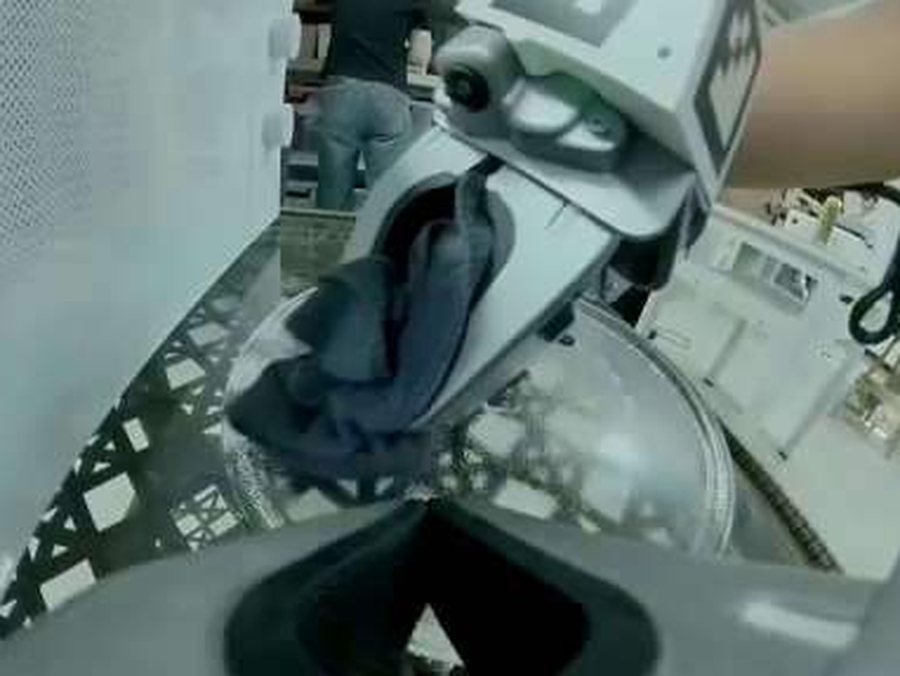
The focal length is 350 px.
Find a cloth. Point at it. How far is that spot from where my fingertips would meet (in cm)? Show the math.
Where the fingertips would meet: pixel (451, 499), depth ~ 11.0 cm
Cloth: pixel (380, 323), depth ~ 12.4 cm
Ahead = object depth - fingertip depth = 12.4 - 11.0 = 1.4 cm
Right of the fingertips ~ -2.4 cm
Down from the fingertips ~ -5.8 cm
Total distance = sqrt(ahead**2 + right**2 + down**2) = sqrt(1.4**2 + (-2.4)**2 + (-5.8)**2) = 6.4 cm
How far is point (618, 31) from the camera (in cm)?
8.5
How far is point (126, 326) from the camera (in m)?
0.123
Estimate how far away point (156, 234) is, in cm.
13.9
